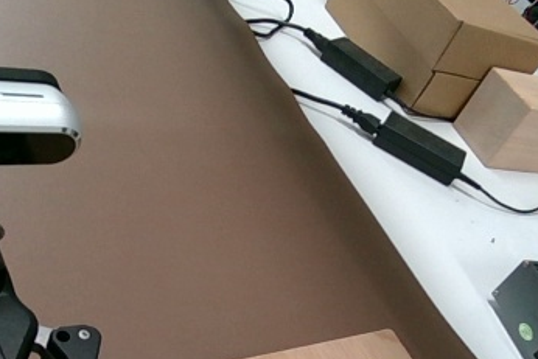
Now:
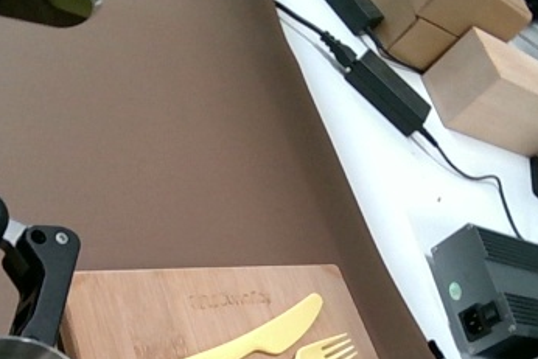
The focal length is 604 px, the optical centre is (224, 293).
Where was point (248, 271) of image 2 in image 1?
[299, 351]
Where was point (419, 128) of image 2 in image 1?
[457, 175]
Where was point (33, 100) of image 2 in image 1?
[78, 230]
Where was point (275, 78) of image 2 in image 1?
[303, 160]
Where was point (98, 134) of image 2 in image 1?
[140, 249]
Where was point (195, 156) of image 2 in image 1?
[234, 250]
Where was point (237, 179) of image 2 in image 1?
[278, 264]
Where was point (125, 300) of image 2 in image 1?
out of view
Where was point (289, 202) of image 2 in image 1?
[334, 275]
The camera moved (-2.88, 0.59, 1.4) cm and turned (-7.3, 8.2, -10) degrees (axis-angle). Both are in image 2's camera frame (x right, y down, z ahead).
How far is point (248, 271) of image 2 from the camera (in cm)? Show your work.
Match in image 1: (299, 351)
Lens distortion: small
With the camera's turn undone = (299, 351) rotated by (7.3, -8.2, 10) degrees = (208, 278)
Shift in x = 208 - 248 = -40 px
Pixels from centre = 208 - 224 = -16 px
Depth = (focal length × move right - pixels from centre × move ahead) / shift = (604 × (-2.88) - (-16) × 1.4) / (-40) = (-1739.52 - (-22.4)) / (-40) = -1717.12 / (-40) = 42.9 cm
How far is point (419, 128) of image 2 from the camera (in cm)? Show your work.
Match in image 1: (457, 175)
Lens distortion: small
With the camera's turn undone = (457, 175) rotated by (7.3, -8.2, 10) degrees = (391, 135)
Shift in x = 391 - 419 = -28 px
Pixels from centre = 391 - 224 = 167 px
Depth = (focal length × move right - pixels from centre × move ahead) / shift = (604 × (-2.88) - 167 × 1.4) / (-28) = (-1739.52 - 233.8) / (-28) = -1973.32 / (-28) = 70.5 cm
